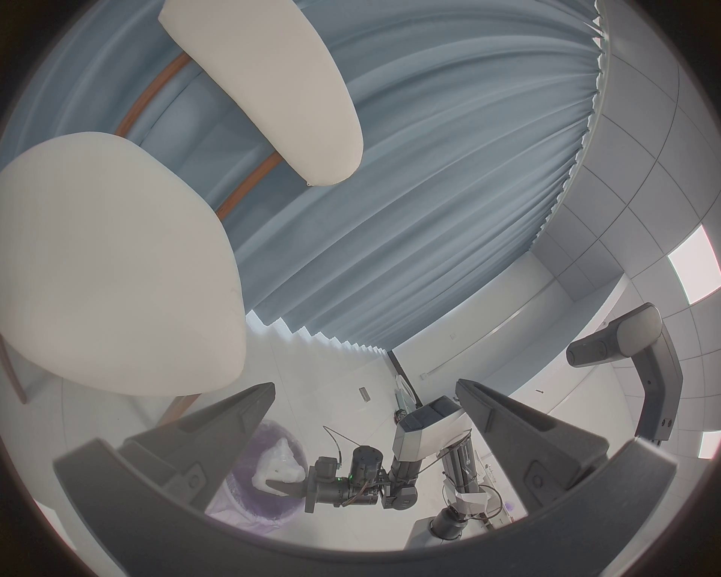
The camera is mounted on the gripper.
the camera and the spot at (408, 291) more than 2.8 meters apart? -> No
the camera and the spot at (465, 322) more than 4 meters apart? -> No
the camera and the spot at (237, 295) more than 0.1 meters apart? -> Yes
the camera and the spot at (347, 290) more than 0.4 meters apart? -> Yes
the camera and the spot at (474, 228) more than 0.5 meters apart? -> Yes
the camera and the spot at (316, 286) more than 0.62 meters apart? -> Yes
